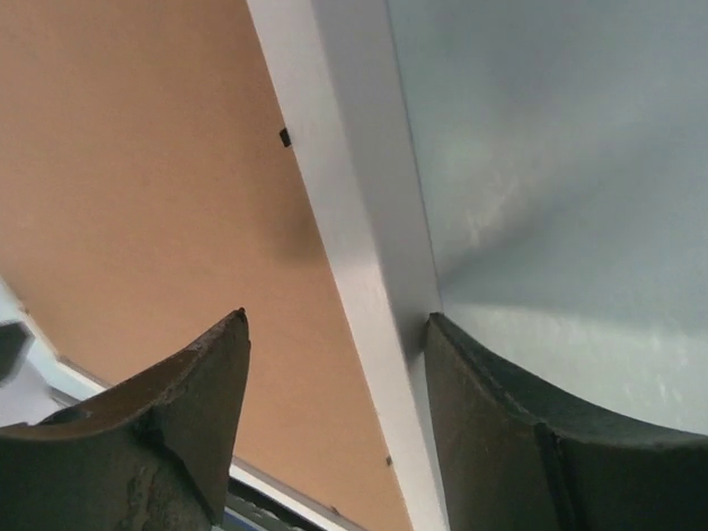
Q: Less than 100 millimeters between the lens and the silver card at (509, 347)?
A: I can't find the silver card in this picture.
